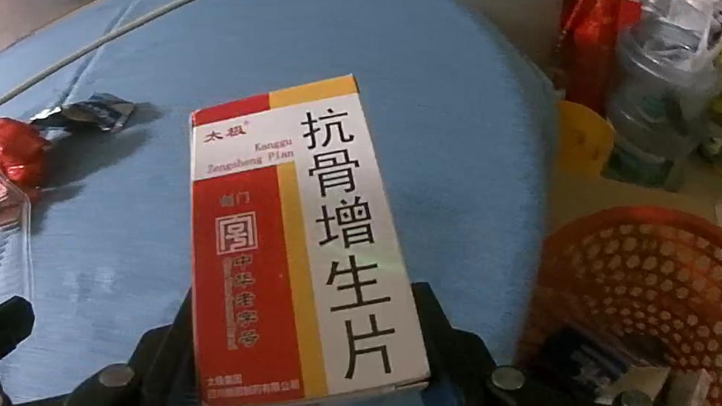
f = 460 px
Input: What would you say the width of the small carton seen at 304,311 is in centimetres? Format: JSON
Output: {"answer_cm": 4.6}
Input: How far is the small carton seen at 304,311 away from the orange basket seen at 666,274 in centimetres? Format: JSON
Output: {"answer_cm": 34.7}
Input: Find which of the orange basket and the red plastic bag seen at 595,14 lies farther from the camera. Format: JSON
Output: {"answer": "red plastic bag"}
